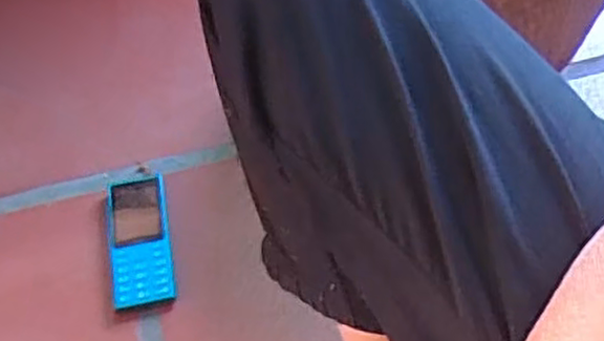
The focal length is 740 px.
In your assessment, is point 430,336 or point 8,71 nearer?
point 430,336

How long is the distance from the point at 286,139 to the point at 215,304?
328mm

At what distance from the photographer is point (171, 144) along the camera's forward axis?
0.760m

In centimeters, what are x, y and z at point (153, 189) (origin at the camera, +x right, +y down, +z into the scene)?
(-13.7, 1.7, 69.2)

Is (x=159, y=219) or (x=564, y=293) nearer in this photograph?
(x=564, y=293)

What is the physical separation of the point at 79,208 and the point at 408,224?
43.6 cm

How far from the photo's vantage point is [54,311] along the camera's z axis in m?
0.633

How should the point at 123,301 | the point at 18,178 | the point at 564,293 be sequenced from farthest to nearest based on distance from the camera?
the point at 18,178, the point at 123,301, the point at 564,293

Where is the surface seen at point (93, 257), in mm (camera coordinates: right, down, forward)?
(-181, 76, 657)

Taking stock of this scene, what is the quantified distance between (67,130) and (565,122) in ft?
1.900

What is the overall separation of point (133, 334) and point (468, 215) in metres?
0.378

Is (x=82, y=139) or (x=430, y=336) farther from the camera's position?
(x=82, y=139)

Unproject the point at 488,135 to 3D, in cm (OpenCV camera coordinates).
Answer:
(8.3, -1.5, 32.7)

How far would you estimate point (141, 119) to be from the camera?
78.6 cm

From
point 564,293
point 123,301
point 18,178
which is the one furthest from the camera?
point 18,178

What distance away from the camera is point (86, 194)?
0.690 meters

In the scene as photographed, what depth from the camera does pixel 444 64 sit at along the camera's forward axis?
32.3cm

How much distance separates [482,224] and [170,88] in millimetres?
533

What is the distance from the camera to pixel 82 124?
31.13 inches

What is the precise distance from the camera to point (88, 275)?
0.648 metres

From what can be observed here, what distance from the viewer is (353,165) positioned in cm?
32.6

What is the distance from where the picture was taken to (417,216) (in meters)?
0.327

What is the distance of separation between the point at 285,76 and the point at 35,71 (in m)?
0.584
